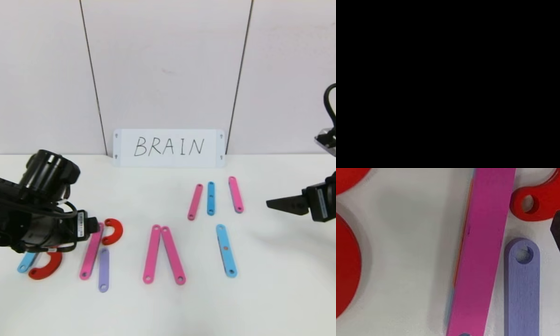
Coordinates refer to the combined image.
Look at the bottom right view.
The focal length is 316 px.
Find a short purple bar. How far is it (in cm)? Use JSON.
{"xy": [522, 310], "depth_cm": 17.4}
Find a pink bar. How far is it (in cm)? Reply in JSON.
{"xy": [487, 227], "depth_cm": 16.0}
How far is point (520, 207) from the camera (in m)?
0.17
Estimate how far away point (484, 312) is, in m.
0.17
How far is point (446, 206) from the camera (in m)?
0.17
